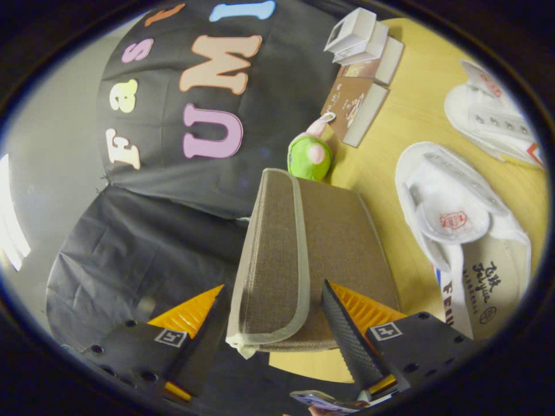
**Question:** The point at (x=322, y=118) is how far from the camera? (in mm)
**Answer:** About 429 millimetres

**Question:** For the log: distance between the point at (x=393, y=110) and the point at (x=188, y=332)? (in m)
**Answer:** About 0.40 metres

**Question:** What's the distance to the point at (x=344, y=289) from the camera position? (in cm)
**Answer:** About 12 centimetres

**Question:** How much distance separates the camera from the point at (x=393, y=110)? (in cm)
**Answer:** About 24 centimetres

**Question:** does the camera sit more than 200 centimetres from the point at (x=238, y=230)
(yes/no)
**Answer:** No

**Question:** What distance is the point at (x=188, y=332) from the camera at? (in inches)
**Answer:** About 3 inches

